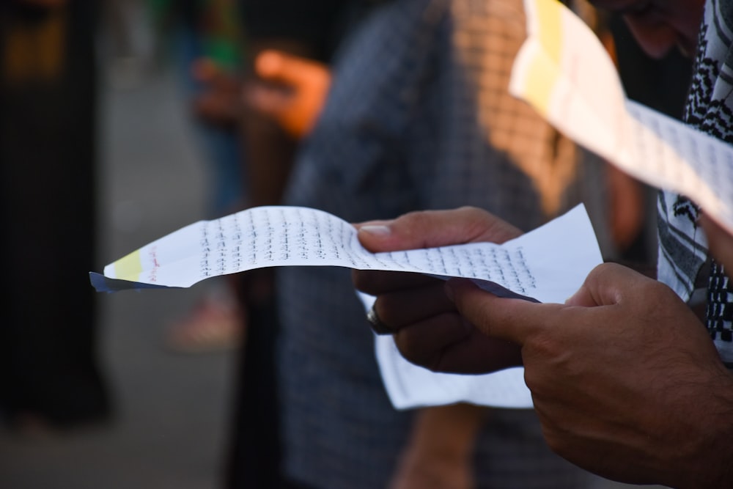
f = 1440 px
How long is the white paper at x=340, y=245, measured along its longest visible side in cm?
About 27.0 cm.

